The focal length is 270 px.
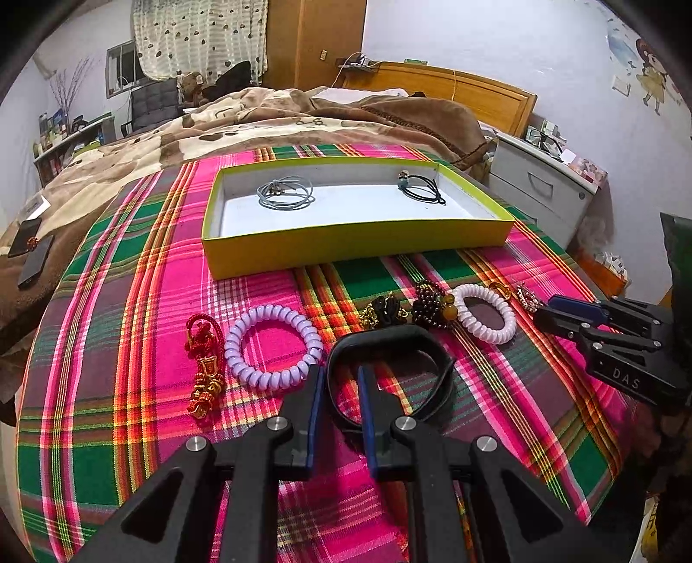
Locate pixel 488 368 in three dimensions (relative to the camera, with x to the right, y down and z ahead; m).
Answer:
(0.089, 0.040, 0.141)

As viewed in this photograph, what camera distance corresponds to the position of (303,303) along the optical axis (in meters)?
0.164

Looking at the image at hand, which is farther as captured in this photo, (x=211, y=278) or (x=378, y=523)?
(x=211, y=278)

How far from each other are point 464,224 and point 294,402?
0.634ft

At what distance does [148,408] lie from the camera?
0.104m

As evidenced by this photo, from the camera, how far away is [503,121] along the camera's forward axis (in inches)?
34.22

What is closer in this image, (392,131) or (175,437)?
(175,437)

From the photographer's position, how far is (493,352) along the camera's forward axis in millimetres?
150

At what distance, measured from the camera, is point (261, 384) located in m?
0.120

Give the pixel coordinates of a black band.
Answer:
(389, 342)

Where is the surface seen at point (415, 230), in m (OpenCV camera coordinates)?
(0.055, -0.054, 0.190)

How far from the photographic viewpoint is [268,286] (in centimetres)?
17.0

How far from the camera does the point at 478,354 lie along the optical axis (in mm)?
148

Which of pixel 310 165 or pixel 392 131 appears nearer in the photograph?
pixel 310 165

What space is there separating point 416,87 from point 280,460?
5.887 ft

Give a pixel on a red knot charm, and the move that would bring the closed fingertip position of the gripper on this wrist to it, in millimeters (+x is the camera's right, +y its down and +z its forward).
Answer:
[203,360], offset (-69, -6, -12)

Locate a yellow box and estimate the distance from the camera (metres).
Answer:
[346, 243], 0.181 metres

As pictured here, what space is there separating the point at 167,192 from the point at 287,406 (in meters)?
0.333

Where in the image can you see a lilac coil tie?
[273,344]

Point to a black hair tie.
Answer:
[422, 189]

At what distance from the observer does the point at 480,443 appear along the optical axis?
0.062m

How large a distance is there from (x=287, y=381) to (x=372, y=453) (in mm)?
65
